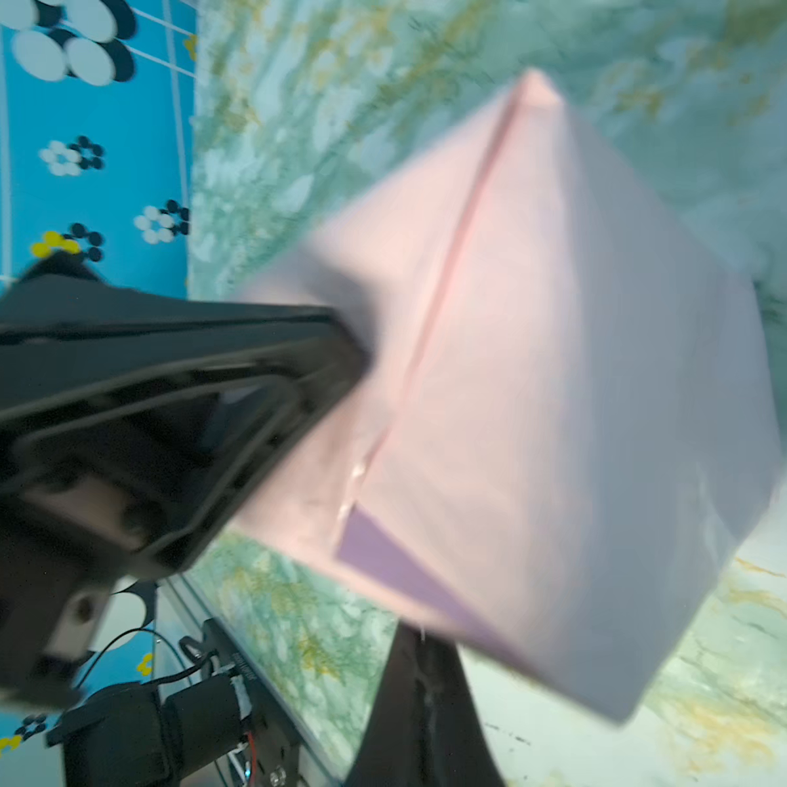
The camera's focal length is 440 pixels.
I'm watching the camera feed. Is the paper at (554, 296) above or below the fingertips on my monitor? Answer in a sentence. The paper at (554, 296) appears above the fingertips in the image.
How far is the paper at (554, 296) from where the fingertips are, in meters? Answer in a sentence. From the fingertips, the distance to the paper at (554, 296) comes to 0.072m.
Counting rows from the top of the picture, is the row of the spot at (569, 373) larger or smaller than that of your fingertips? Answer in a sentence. The row number is smaller for the spot at (569, 373).
